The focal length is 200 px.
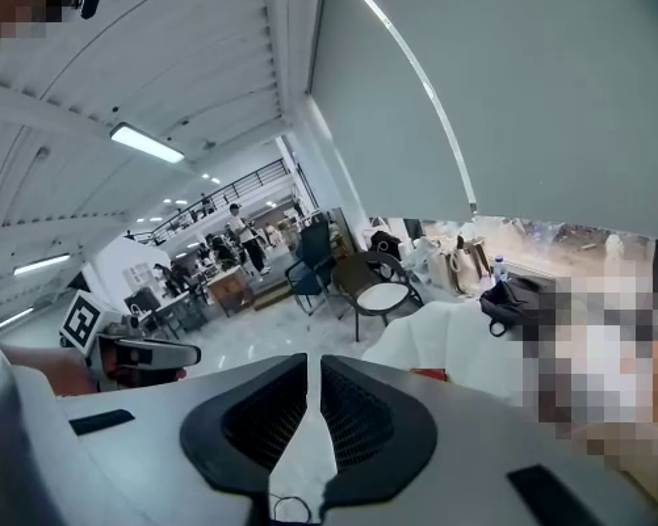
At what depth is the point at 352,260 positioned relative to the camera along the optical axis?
1.559 meters

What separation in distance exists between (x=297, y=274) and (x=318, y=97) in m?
2.184

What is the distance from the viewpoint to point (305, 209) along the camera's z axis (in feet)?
13.261

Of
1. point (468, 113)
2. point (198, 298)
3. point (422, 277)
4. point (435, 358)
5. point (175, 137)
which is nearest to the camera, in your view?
point (468, 113)

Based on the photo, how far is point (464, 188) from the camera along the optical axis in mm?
888

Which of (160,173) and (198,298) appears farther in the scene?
(198,298)

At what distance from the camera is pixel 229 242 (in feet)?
13.213

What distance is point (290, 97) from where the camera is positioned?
7.130ft

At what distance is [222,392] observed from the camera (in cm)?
6.3

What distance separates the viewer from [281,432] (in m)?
0.077

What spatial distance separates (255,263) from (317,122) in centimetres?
288.1

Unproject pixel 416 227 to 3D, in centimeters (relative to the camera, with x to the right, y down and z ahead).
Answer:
(79.4, -31.5, 171.5)

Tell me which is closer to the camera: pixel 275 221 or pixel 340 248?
pixel 340 248

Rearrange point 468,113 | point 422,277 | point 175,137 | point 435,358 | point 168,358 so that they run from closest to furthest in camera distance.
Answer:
point 168,358 → point 468,113 → point 435,358 → point 422,277 → point 175,137

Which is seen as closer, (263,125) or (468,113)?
(468,113)

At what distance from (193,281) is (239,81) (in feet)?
12.711

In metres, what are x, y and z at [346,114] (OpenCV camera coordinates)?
(0.184, -1.406, 1.631)

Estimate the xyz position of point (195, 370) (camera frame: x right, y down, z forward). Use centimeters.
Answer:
(-179.1, 148.4, 217.5)

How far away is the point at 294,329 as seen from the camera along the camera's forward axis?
2207 millimetres

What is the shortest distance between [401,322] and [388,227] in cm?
131.4

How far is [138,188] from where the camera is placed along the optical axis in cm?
243.5

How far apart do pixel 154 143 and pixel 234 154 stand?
1.682m

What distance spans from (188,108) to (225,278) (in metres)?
2.632
